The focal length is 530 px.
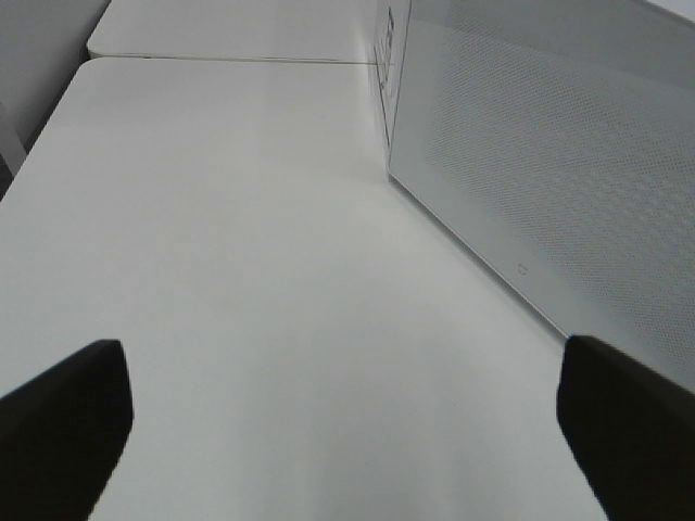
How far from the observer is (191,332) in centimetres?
40.6

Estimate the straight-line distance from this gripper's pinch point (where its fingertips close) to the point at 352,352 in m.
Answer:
0.282

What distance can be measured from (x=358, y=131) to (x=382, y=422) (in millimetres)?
325

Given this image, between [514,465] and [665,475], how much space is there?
28.5cm

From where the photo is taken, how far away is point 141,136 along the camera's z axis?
1.869ft

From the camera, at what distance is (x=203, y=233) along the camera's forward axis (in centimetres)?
47.6

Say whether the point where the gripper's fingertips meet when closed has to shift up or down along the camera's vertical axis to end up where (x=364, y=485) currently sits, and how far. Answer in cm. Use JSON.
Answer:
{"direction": "down", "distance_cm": 12.2}

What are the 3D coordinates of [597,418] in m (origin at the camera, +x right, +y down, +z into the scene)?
(0.049, 0.036, 0.106)

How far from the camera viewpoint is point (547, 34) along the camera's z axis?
1.048 feet

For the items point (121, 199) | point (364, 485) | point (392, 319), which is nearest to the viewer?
point (364, 485)

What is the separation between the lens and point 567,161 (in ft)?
1.115

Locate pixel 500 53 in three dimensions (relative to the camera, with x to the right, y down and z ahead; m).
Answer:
(0.103, -0.122, 0.359)

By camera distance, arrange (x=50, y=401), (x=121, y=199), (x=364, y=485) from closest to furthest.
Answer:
(x=50, y=401)
(x=364, y=485)
(x=121, y=199)

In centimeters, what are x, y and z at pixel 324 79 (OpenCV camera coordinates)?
(-2.6, -19.0, 64.9)

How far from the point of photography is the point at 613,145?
0.309m

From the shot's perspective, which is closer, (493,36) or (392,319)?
(493,36)

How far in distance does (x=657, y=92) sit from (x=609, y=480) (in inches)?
9.35

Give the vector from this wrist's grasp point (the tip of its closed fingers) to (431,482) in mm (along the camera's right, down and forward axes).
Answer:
(54, 121, 215)

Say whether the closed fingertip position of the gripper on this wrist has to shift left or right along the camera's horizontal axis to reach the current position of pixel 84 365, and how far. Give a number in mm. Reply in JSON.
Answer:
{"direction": "left", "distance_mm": 49}

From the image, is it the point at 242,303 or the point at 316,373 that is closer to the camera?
the point at 316,373

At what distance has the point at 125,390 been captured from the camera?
0.119 metres

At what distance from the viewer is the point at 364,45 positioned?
0.705 meters

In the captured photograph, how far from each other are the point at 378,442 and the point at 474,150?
22.5 centimetres

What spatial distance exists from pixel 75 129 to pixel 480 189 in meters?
0.429

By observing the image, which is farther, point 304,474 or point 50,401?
point 304,474

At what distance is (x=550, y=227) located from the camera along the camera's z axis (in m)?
0.374

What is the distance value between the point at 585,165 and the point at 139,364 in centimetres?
32.9
